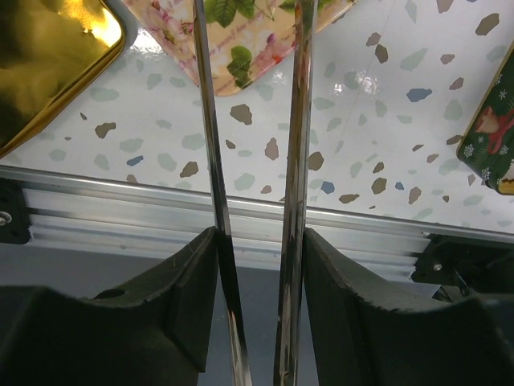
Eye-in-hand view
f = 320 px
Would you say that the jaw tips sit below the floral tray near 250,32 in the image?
yes
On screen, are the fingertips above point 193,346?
yes
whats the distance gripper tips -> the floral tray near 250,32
6 in
